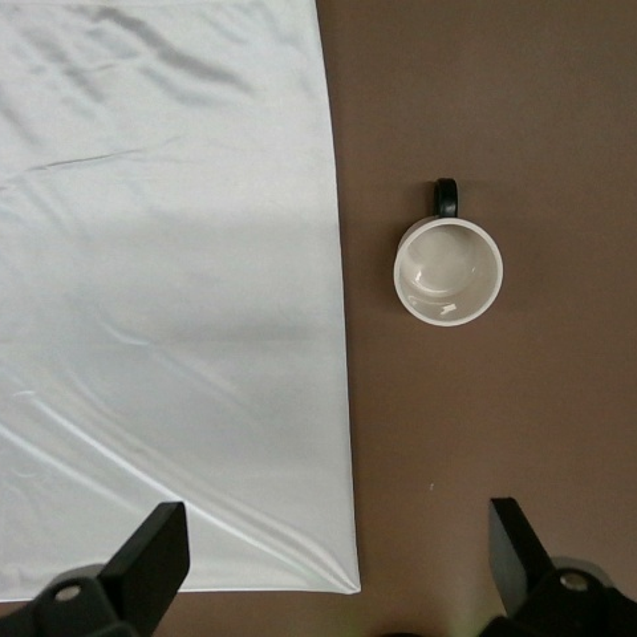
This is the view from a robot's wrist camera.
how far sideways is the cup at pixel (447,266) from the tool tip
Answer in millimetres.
Right 91 millimetres
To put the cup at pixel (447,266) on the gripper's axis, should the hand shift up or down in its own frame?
Up
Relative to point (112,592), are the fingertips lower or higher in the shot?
Higher
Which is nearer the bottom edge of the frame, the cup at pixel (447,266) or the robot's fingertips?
The robot's fingertips
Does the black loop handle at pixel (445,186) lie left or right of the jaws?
Right
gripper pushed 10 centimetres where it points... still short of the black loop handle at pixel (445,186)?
Yes
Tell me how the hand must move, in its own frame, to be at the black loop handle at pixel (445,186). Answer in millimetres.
Right 78 millimetres / up 145 millimetres / forward 316 millimetres
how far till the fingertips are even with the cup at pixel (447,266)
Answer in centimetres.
37.3 centimetres
